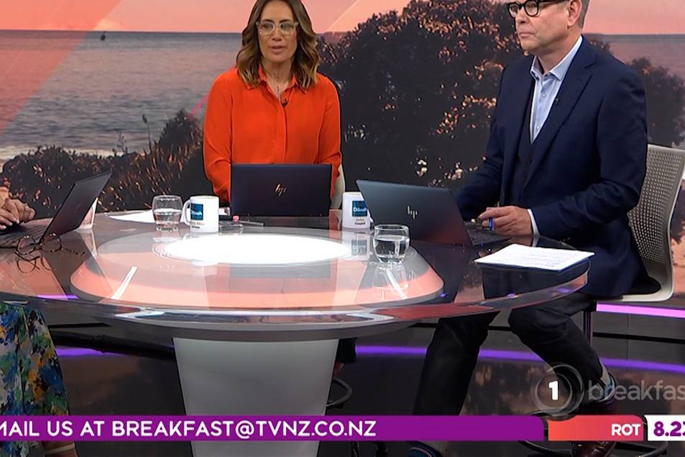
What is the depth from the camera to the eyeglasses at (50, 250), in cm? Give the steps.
Opposite edges: (14, 251), (81, 254)
True size parallel to the image plane ~ 17.3 cm
Size in the image = sqrt((81 - 14)**2 + (254 - 251)**2) = 67 px
Focal length ~ 920 px
Depth = focal length * true size / size in the image = 920 * 17.3 / 67 = 237.6 cm
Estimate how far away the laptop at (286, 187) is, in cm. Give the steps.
Opposite edges: (229, 190), (331, 190)
True size parallel to the image plane ~ 33.3 cm
Size in the image = 331 - 229 = 102 px
Depth = focal length * true size / size in the image = 920 * 33.3 / 102 = 300.4 cm
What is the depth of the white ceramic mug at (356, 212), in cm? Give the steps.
Opposite edges: (356, 191), (356, 229)
True size parallel to the image plane ~ 11.5 cm
Size in the image = 229 - 191 = 38 px
Depth = focal length * true size / size in the image = 920 * 11.5 / 38 = 278.4 cm
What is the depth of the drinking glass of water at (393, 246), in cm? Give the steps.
Opposite edges: (391, 224), (391, 263)
True size parallel to the image plane ~ 9.2 cm
Size in the image = 263 - 224 = 39 px
Depth = focal length * true size / size in the image = 920 * 9.2 / 39 = 217.0 cm
